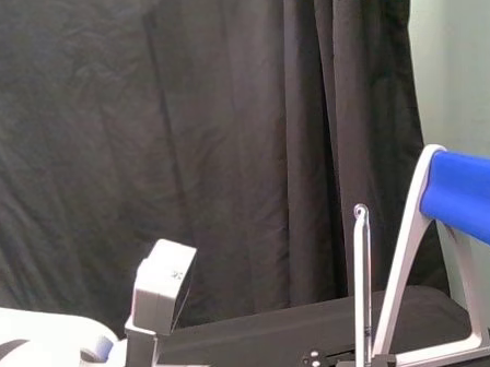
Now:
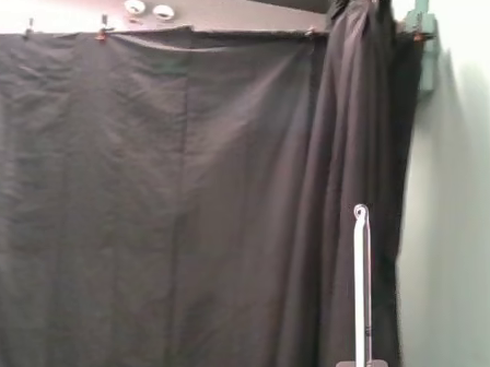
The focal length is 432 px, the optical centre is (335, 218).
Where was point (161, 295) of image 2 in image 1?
[152, 111]
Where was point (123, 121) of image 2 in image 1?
out of view
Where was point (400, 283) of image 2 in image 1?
[415, 66]
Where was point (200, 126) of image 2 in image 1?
out of view
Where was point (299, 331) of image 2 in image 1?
[305, 118]
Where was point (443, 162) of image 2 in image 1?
out of view
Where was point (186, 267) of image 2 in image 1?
[170, 74]
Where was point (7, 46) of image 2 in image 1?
out of view
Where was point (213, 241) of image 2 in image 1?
[193, 39]
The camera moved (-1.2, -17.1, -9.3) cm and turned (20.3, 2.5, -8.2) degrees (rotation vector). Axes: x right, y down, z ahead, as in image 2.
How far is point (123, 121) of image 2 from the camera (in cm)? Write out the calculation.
Same point in image 1: out of view, so can't triangulate
Depth by eye ≈ 132.3 cm
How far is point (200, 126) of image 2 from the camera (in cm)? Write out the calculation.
Same point in image 1: out of view, so can't triangulate
Depth by eye ≈ 130.7 cm
